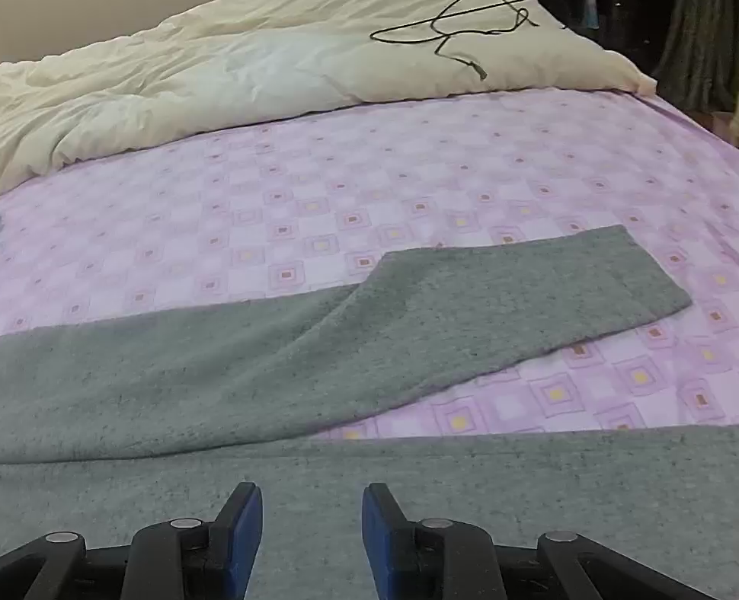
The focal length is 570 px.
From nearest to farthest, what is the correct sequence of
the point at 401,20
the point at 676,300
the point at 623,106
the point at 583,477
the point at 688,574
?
the point at 688,574, the point at 583,477, the point at 676,300, the point at 623,106, the point at 401,20

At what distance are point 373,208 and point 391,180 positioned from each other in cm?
7.0

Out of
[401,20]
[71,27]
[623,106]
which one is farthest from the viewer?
[71,27]

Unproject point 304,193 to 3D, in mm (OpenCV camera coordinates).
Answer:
(-80, -136, 703)

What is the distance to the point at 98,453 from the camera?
0.393m

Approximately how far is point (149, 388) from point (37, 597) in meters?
0.405

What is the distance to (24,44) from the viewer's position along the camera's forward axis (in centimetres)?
187.9

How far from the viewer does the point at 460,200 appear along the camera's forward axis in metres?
0.650

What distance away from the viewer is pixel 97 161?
36.87 inches

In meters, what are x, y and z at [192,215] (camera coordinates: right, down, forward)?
(-0.223, -0.112, 0.696)

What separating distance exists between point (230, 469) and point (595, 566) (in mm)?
346

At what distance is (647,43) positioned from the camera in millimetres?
2453

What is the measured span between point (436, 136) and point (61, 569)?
2.601ft

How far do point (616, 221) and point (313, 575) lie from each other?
0.491 meters

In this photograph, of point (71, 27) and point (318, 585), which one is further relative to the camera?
point (71, 27)

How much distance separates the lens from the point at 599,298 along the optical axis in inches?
19.34

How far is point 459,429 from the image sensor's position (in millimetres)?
401

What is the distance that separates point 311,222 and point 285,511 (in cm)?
37.1

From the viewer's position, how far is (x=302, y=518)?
351mm

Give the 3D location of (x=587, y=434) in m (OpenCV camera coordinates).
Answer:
(0.157, 0.091, 0.375)

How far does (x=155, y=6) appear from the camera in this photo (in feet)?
6.451

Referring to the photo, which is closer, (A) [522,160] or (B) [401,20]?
(A) [522,160]
